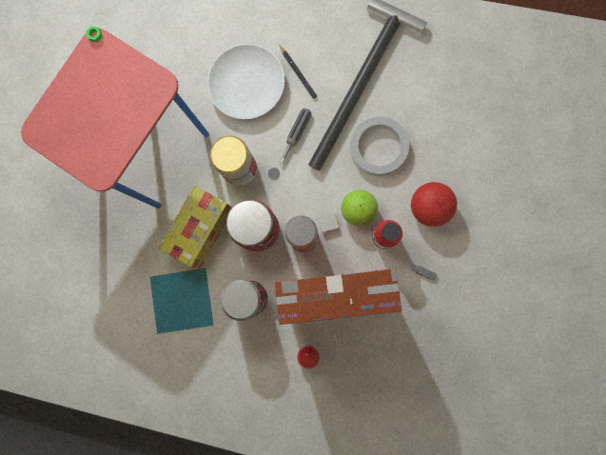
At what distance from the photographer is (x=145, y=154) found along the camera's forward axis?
3.545 feet

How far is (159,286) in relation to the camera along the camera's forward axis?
3.451 ft

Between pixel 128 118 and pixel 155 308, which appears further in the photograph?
pixel 155 308

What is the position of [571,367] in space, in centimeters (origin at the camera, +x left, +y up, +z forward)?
(-45.8, -24.0, 101.1)

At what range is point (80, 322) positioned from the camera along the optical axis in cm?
105.4

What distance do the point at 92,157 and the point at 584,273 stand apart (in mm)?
836

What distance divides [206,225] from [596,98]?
72.6 cm

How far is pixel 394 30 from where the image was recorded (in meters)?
1.062

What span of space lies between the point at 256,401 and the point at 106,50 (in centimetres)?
63.5

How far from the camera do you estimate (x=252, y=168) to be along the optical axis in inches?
39.92

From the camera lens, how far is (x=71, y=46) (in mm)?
1108

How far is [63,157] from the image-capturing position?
0.808 m

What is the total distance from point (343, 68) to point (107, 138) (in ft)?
1.571

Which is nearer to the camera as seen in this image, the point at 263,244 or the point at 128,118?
the point at 128,118

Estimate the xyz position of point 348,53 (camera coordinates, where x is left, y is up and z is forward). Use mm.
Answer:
(-85, 324, 1083)

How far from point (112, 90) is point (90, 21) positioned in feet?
1.281

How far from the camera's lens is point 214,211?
0.986 meters

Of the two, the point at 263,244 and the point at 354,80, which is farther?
the point at 354,80

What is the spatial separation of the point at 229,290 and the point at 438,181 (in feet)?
1.395

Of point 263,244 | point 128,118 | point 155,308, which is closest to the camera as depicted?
point 128,118

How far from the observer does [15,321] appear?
1060mm

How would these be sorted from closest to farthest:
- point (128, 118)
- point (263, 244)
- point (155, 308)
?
point (128, 118) < point (263, 244) < point (155, 308)

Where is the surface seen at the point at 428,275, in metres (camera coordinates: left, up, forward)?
(-0.220, -0.085, 1.027)
